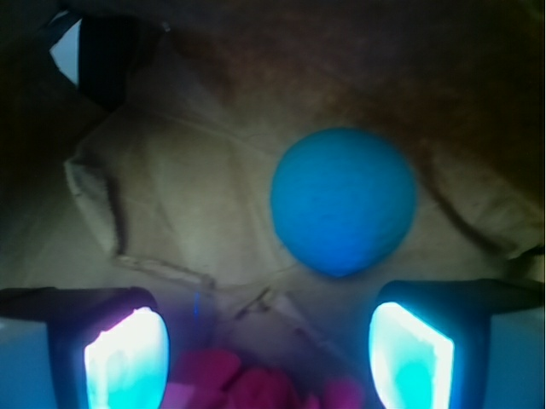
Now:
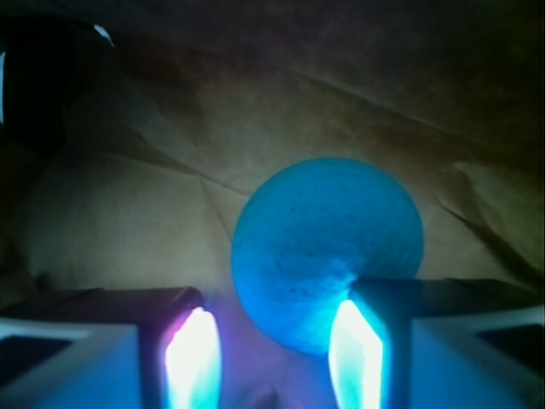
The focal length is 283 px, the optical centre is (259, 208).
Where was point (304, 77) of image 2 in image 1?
[311, 62]
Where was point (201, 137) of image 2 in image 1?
[229, 103]
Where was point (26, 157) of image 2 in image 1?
[94, 108]
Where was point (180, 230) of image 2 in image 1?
[209, 172]
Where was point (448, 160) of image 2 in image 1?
[415, 135]
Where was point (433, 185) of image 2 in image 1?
[403, 153]
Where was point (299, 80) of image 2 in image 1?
[306, 64]
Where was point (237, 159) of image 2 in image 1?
[254, 122]
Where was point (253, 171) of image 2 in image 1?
[266, 132]
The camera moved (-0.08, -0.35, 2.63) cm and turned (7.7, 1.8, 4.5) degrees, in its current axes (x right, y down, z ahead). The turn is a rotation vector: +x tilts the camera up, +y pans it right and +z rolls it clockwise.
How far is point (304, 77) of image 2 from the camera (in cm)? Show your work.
Same point in image 1: (311, 62)
Lens distortion: small
Without the rotation = (311, 62) rotated by (-7.7, -1.8, -4.5) degrees = (290, 105)
Shift in y = 105 - 77 = 28 px
Pixels from centre = 105 - 208 = -103 px
Depth = (focal length × move down - pixels from centre × move ahead) / shift = (283 × (-0.35) - (-103) × 2.63) / 28 = (-99.05 - (-270.89)) / 28 = 171.84 / 28 = 6.1 cm
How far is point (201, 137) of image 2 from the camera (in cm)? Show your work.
Same point in image 1: (229, 103)
Lens distortion: small
Without the rotation = (229, 103) rotated by (-7.7, -1.8, -4.5) degrees = (215, 147)
Shift in x = 215 - 201 = 14 px
Pixels from centre = 215 - 259 = -44 px
Depth = (focal length × move right - pixels from centre × move ahead) / shift = (283 × (-0.08) - (-44) × 2.63) / 14 = (-22.64 - (-115.72)) / 14 = 93.08 / 14 = 6.6 cm
